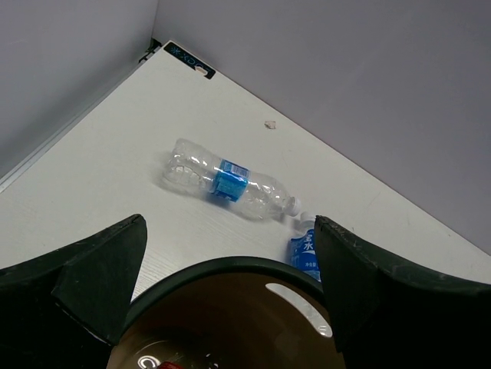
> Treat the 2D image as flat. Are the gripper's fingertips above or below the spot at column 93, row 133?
below
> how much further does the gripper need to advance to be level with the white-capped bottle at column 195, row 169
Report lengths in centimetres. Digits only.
23.0
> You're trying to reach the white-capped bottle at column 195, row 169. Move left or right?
left
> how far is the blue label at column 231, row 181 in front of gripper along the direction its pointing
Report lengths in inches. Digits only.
8.4
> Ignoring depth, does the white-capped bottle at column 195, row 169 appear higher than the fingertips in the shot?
yes
